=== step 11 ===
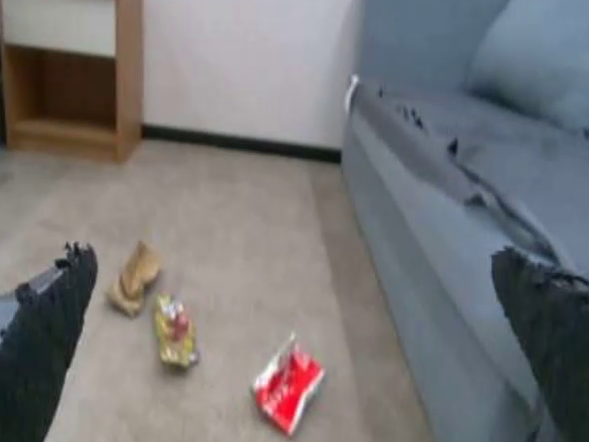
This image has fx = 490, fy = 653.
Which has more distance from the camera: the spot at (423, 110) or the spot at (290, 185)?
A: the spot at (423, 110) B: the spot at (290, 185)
B
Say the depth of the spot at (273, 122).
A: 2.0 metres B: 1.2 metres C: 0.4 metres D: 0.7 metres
A
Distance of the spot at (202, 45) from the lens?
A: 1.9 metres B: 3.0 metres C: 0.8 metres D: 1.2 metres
A
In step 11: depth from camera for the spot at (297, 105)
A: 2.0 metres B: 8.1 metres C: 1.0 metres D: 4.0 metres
A
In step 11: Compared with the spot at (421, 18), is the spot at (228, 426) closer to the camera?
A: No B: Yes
B
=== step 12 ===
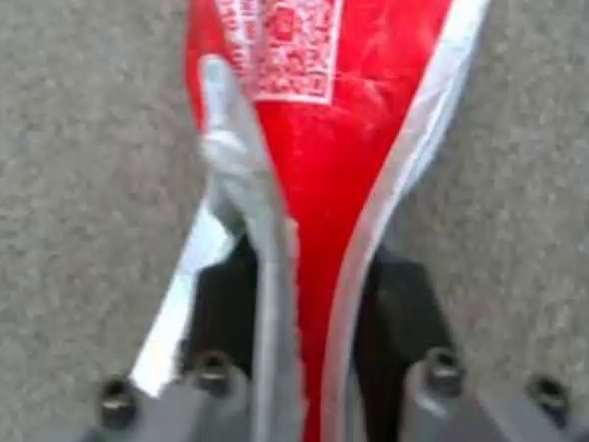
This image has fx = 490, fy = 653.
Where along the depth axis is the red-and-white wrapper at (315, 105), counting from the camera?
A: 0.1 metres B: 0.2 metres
A
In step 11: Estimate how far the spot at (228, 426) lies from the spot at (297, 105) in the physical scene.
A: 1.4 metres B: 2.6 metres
A
